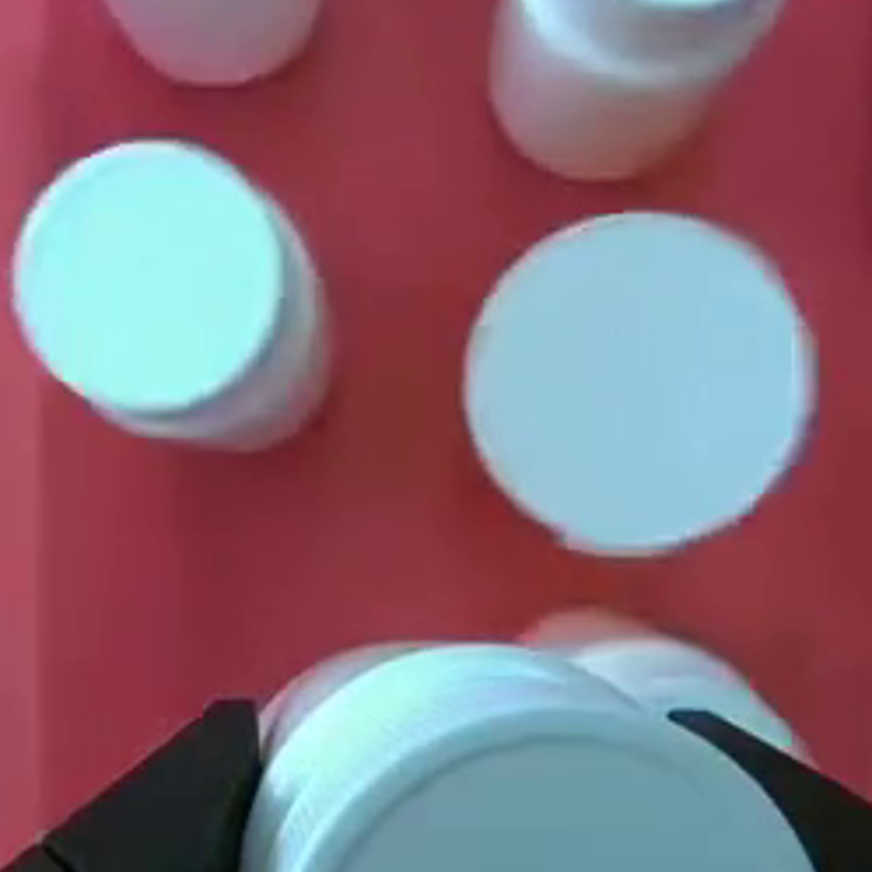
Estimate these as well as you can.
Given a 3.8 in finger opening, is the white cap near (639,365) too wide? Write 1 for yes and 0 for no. 0
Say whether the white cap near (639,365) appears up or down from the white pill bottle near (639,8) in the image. down
